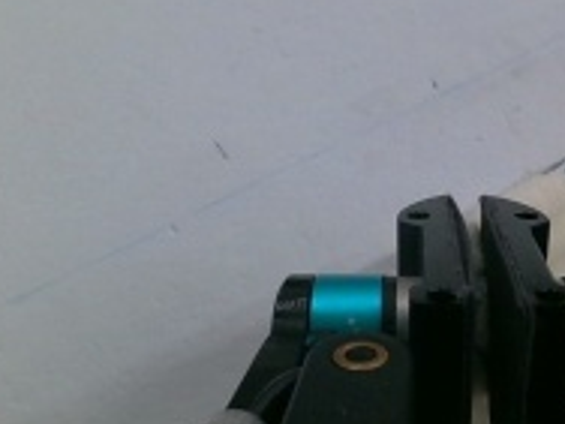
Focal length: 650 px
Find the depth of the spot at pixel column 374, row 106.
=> Around 17.6 centimetres
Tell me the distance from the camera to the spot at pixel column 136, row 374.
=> Around 12.8 centimetres
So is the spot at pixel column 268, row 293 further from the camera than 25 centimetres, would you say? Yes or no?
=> No
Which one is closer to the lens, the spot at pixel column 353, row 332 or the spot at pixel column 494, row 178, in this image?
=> The spot at pixel column 353, row 332
